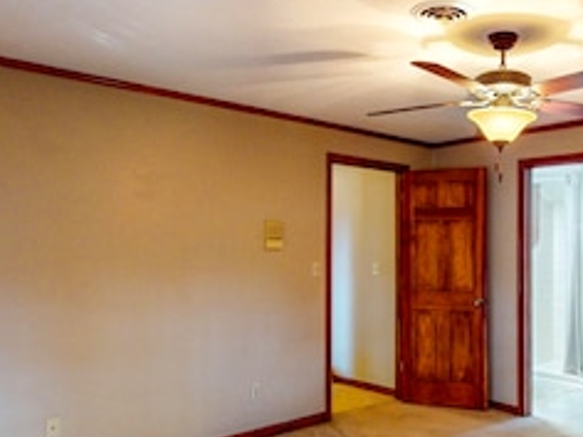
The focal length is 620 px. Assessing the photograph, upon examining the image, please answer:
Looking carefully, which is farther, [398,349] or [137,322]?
[398,349]

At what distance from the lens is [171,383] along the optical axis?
4.30 meters

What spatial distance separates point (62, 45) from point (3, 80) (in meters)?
0.55

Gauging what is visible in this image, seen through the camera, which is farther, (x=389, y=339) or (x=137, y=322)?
(x=389, y=339)

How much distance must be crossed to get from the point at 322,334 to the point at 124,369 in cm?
153

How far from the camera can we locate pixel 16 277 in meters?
3.83

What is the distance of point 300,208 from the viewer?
493 centimetres

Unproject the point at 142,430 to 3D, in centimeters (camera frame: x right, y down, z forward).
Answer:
(-87, 133, 417)

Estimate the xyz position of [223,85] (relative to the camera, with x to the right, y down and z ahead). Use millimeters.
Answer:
(-362, -820, 4046)

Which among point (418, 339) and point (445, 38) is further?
point (418, 339)

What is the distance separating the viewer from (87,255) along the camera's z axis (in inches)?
160

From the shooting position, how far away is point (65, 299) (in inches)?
156

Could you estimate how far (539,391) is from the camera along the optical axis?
5707 mm

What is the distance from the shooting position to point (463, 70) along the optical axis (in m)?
3.33

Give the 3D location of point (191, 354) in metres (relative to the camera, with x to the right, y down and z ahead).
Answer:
(-0.60, 0.91, 4.39)

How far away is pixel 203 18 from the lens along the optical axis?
287 centimetres

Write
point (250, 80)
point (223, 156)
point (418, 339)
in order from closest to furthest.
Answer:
point (250, 80), point (223, 156), point (418, 339)

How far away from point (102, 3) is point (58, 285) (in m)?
1.78

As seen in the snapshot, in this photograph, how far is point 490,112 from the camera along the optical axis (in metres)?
2.54

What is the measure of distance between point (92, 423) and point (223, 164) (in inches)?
71.7

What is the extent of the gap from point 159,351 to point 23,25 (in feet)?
6.79

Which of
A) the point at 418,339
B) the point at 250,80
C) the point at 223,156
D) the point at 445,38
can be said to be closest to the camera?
the point at 445,38

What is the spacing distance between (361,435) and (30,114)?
2975 mm
